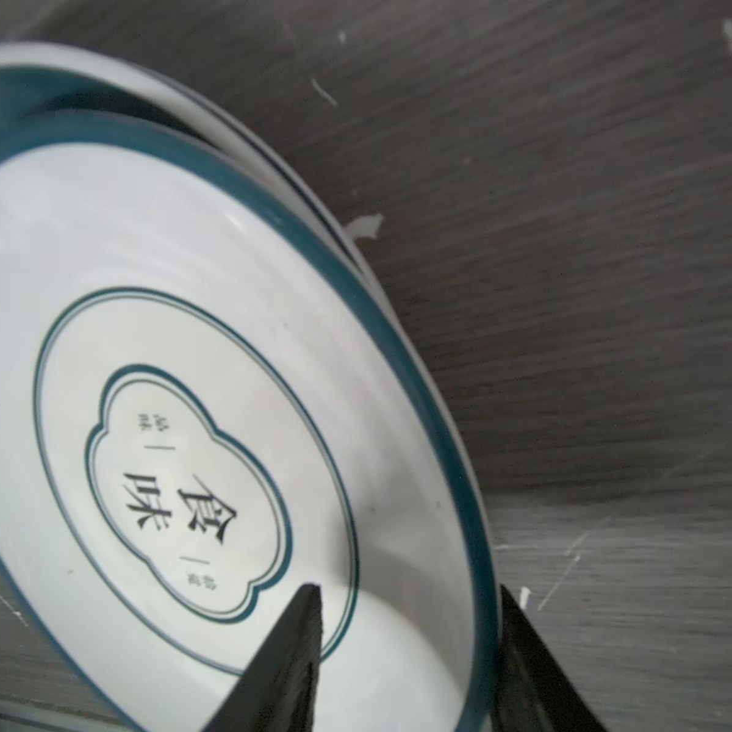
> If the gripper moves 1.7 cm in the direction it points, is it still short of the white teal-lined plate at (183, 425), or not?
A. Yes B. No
A
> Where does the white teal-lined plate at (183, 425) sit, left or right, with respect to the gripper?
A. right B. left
B
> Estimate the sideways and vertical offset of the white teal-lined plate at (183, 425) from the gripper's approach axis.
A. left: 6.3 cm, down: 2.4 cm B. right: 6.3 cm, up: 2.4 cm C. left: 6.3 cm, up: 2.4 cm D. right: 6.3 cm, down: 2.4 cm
C
